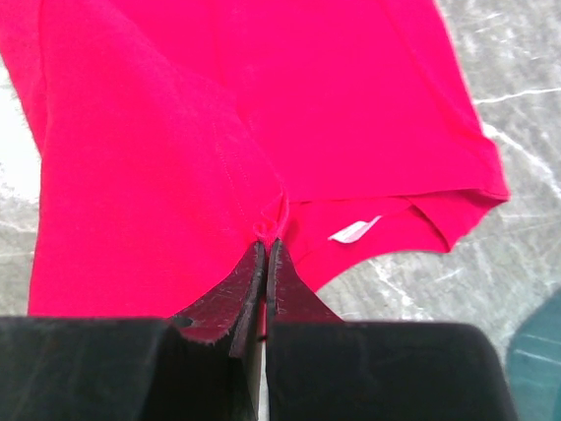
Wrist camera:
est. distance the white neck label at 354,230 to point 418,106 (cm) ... 11.7
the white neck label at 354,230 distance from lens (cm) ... 27.6
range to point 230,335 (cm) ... 6.4
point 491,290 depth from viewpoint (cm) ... 33.6
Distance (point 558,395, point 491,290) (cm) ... 9.2
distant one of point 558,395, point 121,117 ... point 558,395
